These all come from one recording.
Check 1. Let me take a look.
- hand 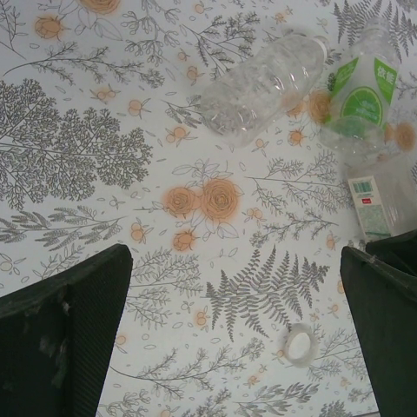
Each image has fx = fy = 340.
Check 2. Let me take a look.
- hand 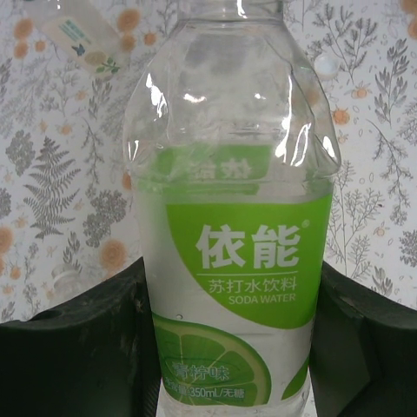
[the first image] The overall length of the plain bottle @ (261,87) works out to 14.9 cm.
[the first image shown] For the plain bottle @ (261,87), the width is 7.1 cm.
